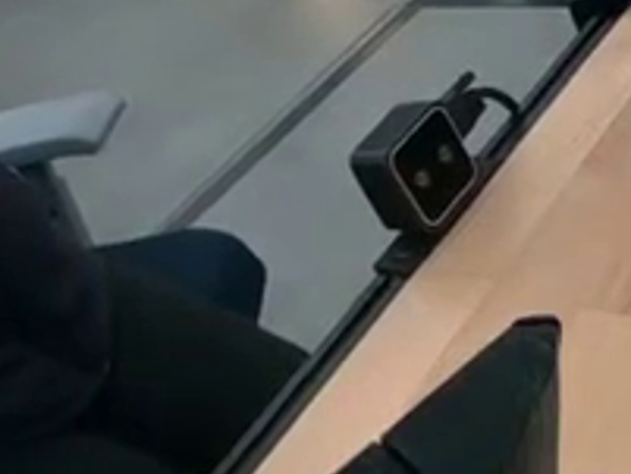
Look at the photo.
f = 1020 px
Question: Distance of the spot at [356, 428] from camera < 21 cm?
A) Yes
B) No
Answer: B

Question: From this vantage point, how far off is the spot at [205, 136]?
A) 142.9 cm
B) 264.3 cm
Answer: B

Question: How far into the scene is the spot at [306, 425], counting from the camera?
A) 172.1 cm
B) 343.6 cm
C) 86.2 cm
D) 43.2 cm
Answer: D

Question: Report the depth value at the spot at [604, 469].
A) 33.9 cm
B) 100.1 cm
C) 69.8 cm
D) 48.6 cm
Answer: A

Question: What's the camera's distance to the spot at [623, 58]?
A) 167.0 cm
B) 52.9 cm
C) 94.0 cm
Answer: B

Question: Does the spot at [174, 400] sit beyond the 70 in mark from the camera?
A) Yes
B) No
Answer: B

